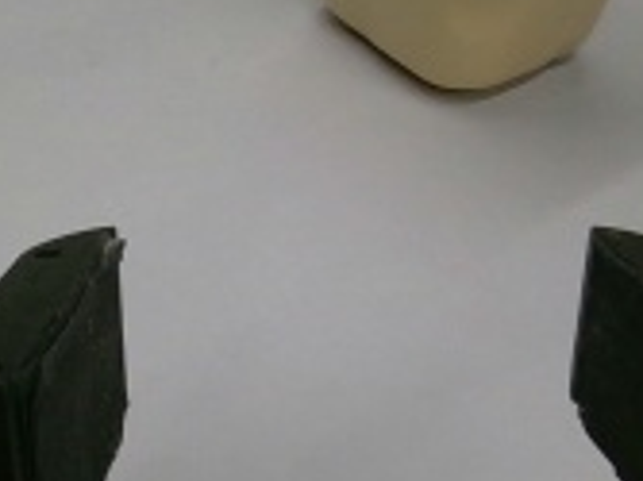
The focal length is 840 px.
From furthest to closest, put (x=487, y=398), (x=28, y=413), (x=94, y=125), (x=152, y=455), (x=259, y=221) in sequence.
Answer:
(x=94, y=125) → (x=259, y=221) → (x=487, y=398) → (x=152, y=455) → (x=28, y=413)

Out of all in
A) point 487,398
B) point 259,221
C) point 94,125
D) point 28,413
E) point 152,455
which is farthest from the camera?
point 94,125

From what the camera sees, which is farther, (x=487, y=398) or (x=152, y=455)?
(x=487, y=398)

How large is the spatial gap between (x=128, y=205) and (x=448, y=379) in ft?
0.33

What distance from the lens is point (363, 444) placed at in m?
0.19

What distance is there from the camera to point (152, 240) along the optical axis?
224 millimetres

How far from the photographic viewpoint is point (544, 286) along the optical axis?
9.17 inches

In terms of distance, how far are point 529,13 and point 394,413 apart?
0.14 m

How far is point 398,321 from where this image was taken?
0.22 m

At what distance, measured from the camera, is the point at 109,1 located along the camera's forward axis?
1.007ft

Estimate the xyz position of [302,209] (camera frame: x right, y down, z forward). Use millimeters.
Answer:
(-6, -9, 241)

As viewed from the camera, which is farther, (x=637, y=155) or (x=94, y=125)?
(x=637, y=155)

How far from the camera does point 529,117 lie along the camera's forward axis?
0.29 m

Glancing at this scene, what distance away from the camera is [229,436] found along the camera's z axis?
0.18 m

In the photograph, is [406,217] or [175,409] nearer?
[175,409]

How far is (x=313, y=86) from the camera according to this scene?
286 millimetres

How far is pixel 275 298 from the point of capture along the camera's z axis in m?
0.22

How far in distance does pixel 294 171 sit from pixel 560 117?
102 millimetres

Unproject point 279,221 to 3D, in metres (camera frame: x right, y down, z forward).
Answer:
(-0.012, -0.005, 0.236)

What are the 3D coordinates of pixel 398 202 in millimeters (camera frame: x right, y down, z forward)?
(23, -11, 250)

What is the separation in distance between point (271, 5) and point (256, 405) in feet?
0.60

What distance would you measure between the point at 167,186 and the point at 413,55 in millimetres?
98

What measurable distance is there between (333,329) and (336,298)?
11 mm
